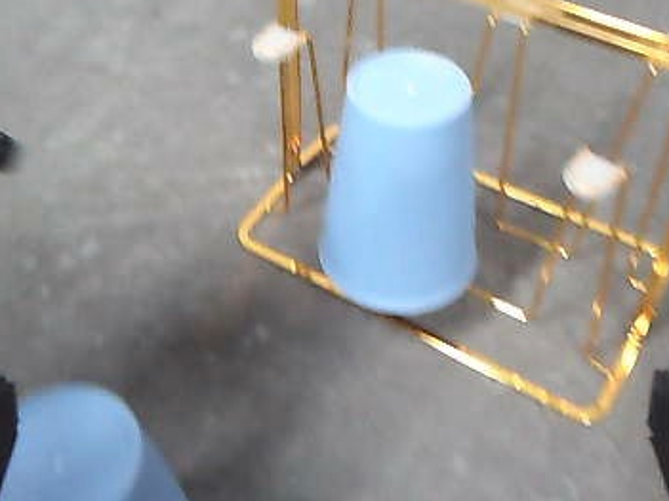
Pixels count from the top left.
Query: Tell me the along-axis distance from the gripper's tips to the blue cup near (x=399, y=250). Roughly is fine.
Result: 26 centimeters.
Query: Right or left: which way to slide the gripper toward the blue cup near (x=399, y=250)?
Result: Right.
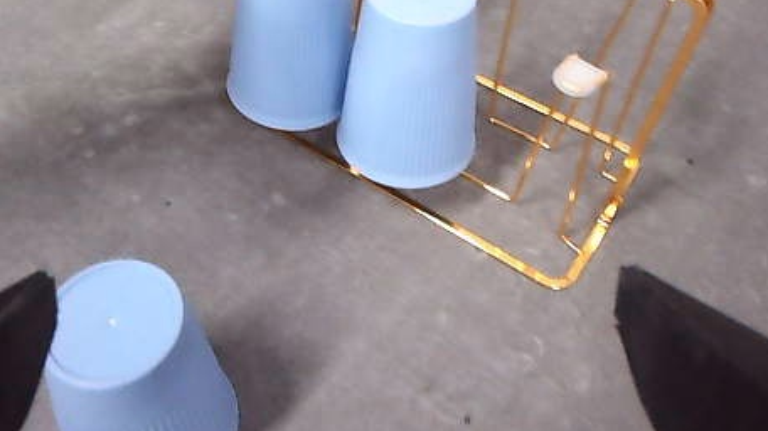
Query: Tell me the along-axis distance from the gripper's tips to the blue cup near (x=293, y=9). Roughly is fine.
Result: 30 centimeters.
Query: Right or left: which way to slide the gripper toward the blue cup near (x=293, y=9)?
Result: Left.
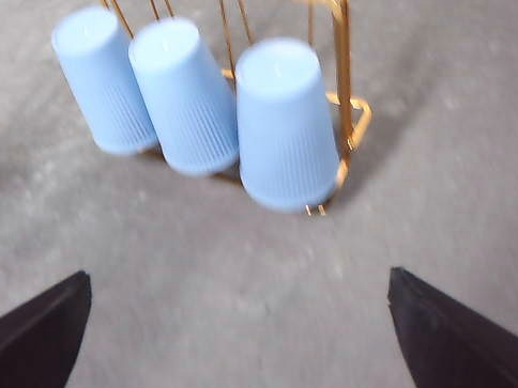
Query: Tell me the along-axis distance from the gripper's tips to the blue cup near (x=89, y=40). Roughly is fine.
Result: 29 centimeters.
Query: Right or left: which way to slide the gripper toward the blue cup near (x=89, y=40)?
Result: Left.
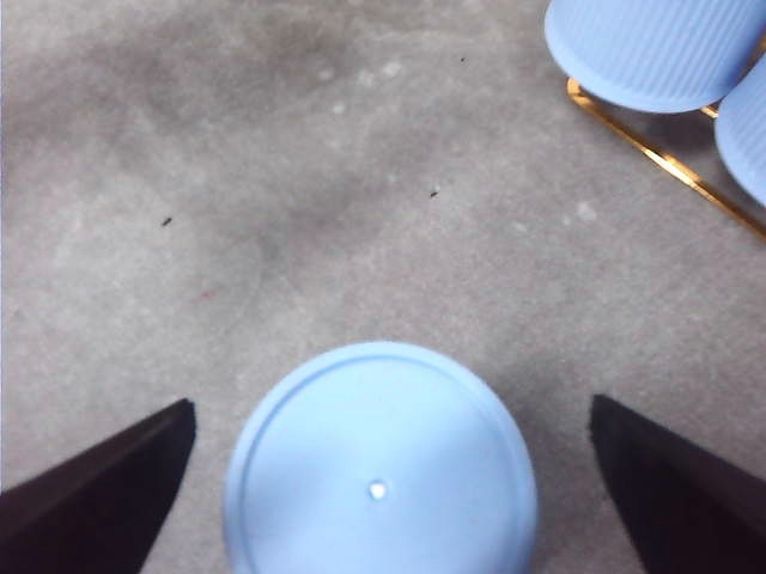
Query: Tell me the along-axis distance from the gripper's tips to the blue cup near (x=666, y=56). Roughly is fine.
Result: 10 centimeters.
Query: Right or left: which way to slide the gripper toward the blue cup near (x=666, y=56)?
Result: Right.
